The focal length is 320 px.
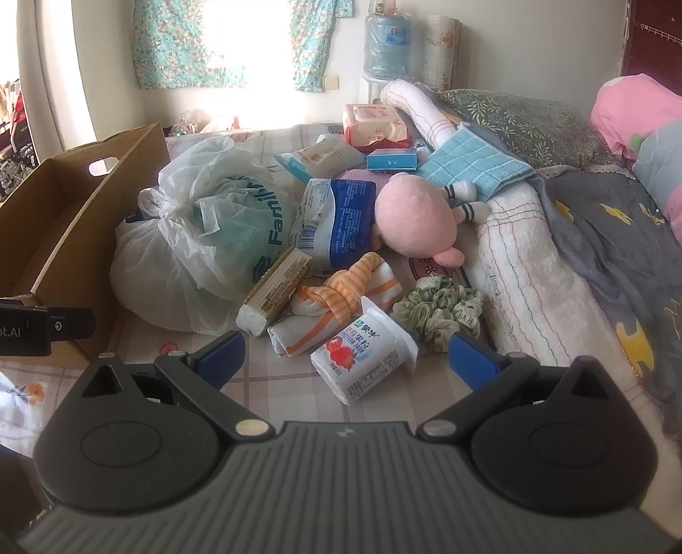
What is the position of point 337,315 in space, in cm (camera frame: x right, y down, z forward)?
(-0.7, 4.6, 26.7)

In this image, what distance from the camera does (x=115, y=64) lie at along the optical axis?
1.275 metres

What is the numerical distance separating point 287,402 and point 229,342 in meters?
0.149

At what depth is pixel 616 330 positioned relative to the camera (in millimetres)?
221

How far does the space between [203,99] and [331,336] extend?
206.5 cm

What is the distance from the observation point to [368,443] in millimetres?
52

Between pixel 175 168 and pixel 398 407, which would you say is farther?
pixel 175 168

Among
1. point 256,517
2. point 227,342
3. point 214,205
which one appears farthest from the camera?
point 214,205

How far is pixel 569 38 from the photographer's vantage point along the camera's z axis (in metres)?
1.428

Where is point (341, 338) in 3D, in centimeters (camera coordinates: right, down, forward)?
(-0.3, 5.6, 22.9)

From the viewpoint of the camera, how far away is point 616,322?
0.226m

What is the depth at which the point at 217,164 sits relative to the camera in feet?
1.006

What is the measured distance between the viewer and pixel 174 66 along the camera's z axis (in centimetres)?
152.4

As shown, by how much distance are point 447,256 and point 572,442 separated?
0.287 metres

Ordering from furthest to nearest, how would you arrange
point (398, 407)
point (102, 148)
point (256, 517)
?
1. point (102, 148)
2. point (398, 407)
3. point (256, 517)

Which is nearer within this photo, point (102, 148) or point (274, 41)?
point (102, 148)

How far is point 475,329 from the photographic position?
0.252 m

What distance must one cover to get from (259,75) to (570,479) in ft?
6.944

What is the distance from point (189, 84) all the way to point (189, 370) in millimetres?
2162

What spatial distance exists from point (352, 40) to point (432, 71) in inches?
20.26

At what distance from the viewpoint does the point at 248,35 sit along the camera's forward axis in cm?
150.0

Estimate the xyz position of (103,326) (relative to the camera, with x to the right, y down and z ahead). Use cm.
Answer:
(-25.6, 6.8, 26.0)

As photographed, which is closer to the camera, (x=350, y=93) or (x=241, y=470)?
(x=241, y=470)
